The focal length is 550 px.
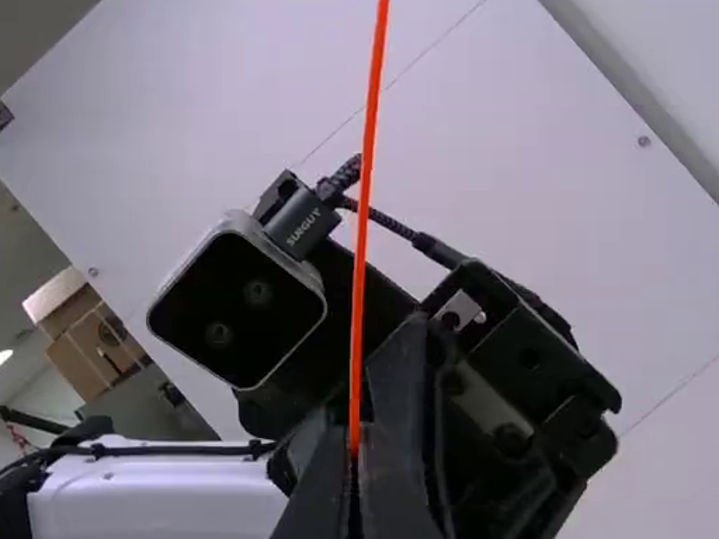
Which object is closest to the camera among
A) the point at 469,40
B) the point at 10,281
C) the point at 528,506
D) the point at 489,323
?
the point at 528,506

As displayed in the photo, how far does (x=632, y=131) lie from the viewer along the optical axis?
77.0 centimetres

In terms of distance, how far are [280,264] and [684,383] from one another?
2.652 ft

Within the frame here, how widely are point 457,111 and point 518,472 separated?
68.9cm

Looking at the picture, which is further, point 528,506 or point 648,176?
point 648,176

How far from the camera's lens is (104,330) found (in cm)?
279.3

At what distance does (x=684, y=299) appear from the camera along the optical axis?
782 millimetres

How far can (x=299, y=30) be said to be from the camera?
2.555ft

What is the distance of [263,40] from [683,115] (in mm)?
595

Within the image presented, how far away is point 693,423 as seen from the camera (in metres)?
0.72

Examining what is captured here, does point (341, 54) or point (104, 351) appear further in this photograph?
point (104, 351)

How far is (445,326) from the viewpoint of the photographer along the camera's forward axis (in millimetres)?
178

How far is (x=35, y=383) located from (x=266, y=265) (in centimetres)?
473.3

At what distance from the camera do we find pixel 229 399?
0.82 metres

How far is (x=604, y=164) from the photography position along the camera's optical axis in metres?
0.78

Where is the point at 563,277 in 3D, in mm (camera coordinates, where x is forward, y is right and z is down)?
(787, 291, 11)

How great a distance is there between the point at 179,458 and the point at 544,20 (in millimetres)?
741

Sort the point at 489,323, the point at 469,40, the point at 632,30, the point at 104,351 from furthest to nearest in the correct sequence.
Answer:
the point at 104,351, the point at 469,40, the point at 632,30, the point at 489,323

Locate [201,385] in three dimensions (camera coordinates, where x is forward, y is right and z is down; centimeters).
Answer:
(82.2, -23.5, 17.2)

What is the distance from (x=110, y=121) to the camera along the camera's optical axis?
802 millimetres

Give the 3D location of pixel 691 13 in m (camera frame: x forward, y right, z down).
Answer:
(0.602, 0.370, -0.286)

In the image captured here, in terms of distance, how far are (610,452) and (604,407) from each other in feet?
0.04

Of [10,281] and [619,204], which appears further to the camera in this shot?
[10,281]
